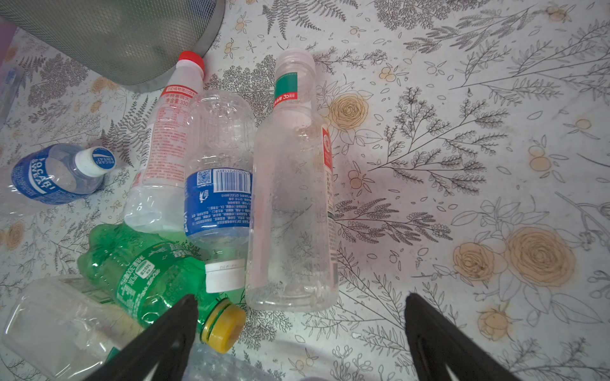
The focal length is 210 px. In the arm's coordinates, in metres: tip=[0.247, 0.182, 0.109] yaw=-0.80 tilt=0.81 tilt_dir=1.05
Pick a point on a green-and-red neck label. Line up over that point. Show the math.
Green-and-red neck label: at (287, 85)
Spot straight below the gripper: (315, 294)
Offset right in the image ≈ -0.024 m
Offset up in the image ≈ 0.155 m
Image right, in the arm's axes = (cos(yaw), sin(yaw)) = (cos(-0.80), sin(-0.80)) = (0.697, -0.717)
Image up, in the arm's axes = (-sin(yaw), cos(yaw)) = (0.717, 0.697)
Move = offset right * image right + offset up * image up = -0.024 * (0.697, -0.717) + 0.155 * (0.717, 0.697) = (0.094, 0.125) m
Target = tip + move = (0.247, 0.182) + (0.094, 0.125) = (0.341, 0.307) m
Distance to move = sqrt(0.094^2 + 0.125^2) = 0.156 m
Already lined up (within 0.02 m)? 0.156 >= 0.02, so no
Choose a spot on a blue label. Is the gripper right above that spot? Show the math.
Blue label: at (219, 188)
Spot straight below the gripper: (315, 294)
Offset right in the image ≈ -0.075 m
Offset up in the image ≈ 0.067 m
Image right, in the arm's axes = (cos(yaw), sin(yaw)) = (cos(-0.80), sin(-0.80)) = (0.697, -0.717)
Image up, in the arm's axes = (-sin(yaw), cos(yaw)) = (0.717, 0.697)
Move = offset right * image right + offset up * image up = -0.075 * (0.697, -0.717) + 0.067 * (0.717, 0.697) = (-0.004, 0.100) m
Target = tip + move = (0.247, 0.182) + (-0.004, 0.100) = (0.243, 0.282) m
Distance to move = sqrt((-0.004)^2 + 0.100^2) = 0.100 m
Lined up (within 0.02 m)? 0.100 >= 0.02, so no
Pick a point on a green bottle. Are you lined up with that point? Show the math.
Green bottle: at (136, 265)
Spot straight below the gripper: (315, 294)
Offset right in the image ≈ -0.147 m
Offset up in the image ≈ 0.014 m
Image right, in the arm's axes = (cos(yaw), sin(yaw)) = (cos(-0.80), sin(-0.80)) = (0.697, -0.717)
Image up, in the arm's axes = (-sin(yaw), cos(yaw)) = (0.717, 0.697)
Move = offset right * image right + offset up * image up = -0.147 * (0.697, -0.717) + 0.014 * (0.717, 0.697) = (-0.092, 0.115) m
Target = tip + move = (0.247, 0.182) + (-0.092, 0.115) = (0.155, 0.297) m
Distance to move = sqrt((-0.092)^2 + 0.115^2) = 0.147 m
Lined up (within 0.02 m)? 0.147 >= 0.02, so no
